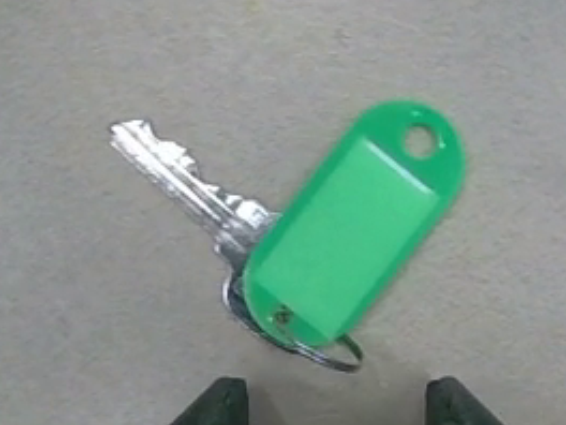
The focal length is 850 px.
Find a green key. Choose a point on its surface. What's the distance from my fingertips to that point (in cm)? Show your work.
Where the fingertips would meet: pixel (335, 395), depth ~ 15.0 cm
Green key: pixel (382, 187), depth ~ 14.9 cm
Ahead = object depth - fingertip depth = 14.9 - 15.0 = -0.1 cm
Right of the fingertips ~ 0.8 cm
Down from the fingertips ~ -3.6 cm
Straight-line distance = sqrt(ahead**2 + right**2 + down**2) = sqrt((-0.1)**2 + 0.8**2 + (-3.6)**2) = 3.7 cm
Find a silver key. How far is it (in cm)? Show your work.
Pixel: (230, 217)
Opposite edges: (111, 141), (253, 241)
Apparent size = sqrt((253 - 111)**2 + (241 - 141)**2) = 174 px
Physical size ~ 3.1 cm
Depth = focal length * physical size / apparent size = 850 * 3.1 / 174 = 15.1 cm
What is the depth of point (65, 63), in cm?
15.1
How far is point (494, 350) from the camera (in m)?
0.153
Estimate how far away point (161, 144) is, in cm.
15.2
